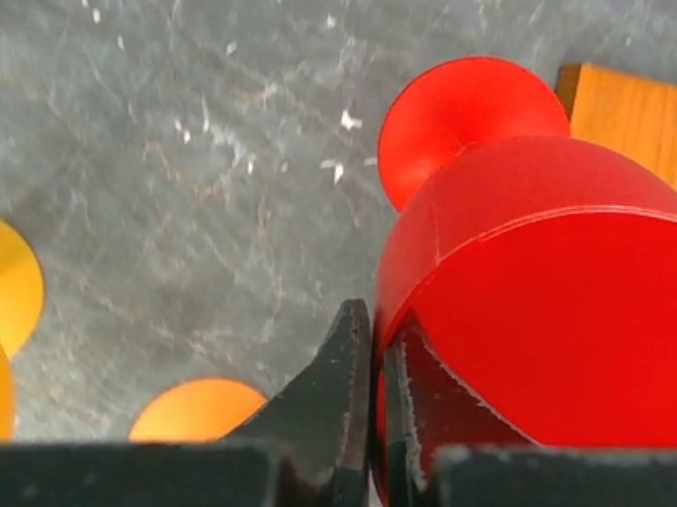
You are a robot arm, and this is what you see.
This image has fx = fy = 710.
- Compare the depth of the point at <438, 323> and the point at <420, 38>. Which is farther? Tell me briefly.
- The point at <420, 38>, I'd say.
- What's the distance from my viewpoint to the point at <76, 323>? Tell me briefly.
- 32.2 cm.
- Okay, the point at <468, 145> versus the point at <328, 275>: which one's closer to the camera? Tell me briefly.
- Closer: the point at <468, 145>
